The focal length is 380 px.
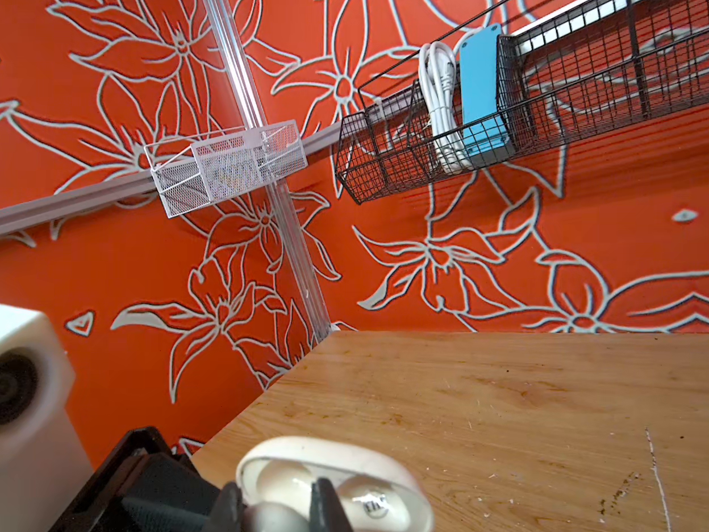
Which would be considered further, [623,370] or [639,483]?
[623,370]

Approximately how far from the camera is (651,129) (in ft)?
1.82

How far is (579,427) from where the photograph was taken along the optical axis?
462mm

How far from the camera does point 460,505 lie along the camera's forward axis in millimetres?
397

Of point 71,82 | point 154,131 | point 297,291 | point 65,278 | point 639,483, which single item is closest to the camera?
point 639,483

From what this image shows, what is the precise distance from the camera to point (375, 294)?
84.4cm

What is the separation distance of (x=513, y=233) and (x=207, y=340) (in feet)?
1.82

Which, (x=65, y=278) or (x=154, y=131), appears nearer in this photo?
(x=65, y=278)

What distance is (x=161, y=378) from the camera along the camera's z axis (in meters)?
0.61

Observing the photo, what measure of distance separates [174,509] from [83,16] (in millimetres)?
754

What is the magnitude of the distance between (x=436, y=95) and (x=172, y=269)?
49.7 centimetres

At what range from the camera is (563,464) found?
1.379 feet

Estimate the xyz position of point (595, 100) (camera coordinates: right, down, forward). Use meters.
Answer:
(0.293, -0.195, 0.566)

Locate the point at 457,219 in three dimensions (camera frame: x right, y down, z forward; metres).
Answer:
(0.165, -0.073, 0.707)

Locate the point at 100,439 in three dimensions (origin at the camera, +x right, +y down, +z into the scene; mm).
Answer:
(-391, 251, 515)

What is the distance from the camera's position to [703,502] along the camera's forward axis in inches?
14.19

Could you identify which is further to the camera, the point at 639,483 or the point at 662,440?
the point at 662,440

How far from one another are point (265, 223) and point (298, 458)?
78.3 cm

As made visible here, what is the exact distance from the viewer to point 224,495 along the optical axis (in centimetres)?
8.0

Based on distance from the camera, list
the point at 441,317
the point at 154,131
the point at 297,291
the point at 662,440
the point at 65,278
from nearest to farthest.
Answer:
the point at 662,440
the point at 65,278
the point at 154,131
the point at 441,317
the point at 297,291

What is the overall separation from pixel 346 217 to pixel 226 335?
1.110 ft

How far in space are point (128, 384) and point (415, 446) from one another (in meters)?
0.45

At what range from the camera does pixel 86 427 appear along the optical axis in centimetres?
50.0
